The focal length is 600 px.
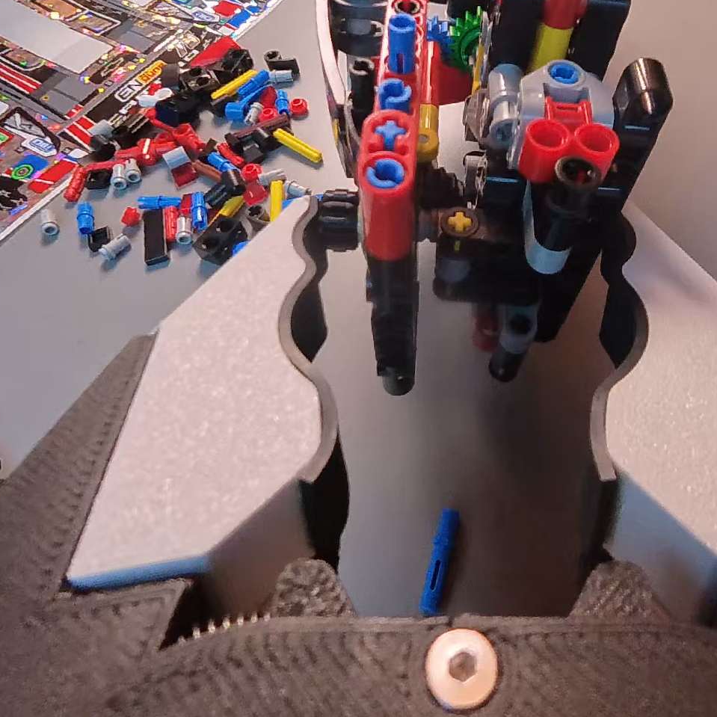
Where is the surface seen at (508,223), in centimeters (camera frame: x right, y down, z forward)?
(2.9, -2.7, 11.1)

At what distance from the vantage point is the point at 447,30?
0.148 m

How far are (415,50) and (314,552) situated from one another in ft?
0.257

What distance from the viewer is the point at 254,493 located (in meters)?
0.075

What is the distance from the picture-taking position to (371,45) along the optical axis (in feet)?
0.512

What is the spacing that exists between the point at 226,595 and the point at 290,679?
0.71 inches

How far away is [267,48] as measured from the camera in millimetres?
276

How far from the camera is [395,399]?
18.8 centimetres

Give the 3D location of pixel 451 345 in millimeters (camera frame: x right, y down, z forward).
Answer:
(31, -5, 191)

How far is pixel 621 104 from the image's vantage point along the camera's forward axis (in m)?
0.089

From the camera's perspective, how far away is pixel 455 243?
0.368 feet

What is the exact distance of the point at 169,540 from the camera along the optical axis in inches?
2.85

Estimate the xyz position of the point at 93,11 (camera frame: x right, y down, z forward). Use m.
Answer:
(-0.131, -0.177, 0.306)

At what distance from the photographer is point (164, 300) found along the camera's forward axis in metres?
0.224
